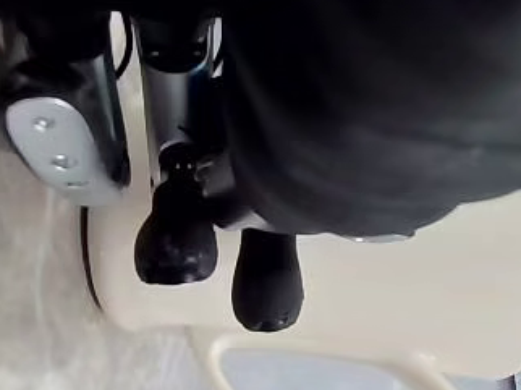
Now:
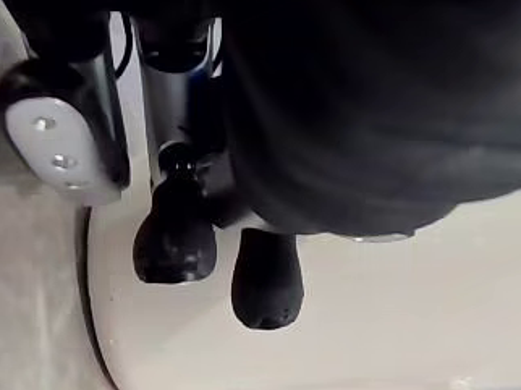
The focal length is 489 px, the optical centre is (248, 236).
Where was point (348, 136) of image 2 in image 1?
on the gripper
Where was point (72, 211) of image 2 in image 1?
hidden
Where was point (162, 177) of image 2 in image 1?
on the gripper
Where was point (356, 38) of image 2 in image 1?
on the gripper
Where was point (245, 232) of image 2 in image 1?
on the gripper
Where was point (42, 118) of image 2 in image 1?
on the gripper
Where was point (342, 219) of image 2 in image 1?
on the gripper
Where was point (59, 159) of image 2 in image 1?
on the gripper
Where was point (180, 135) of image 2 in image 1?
on the gripper
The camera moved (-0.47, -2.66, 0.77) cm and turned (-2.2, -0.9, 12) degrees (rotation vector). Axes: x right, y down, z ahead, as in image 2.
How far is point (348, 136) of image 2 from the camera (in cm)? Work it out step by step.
Match in image 1: it moves with the camera, so can't triangulate
Depth by eye ≈ 7.0 cm
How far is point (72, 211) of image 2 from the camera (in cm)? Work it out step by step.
Match in image 1: hidden, so can't triangulate
Depth by eye ≈ 14.8 cm
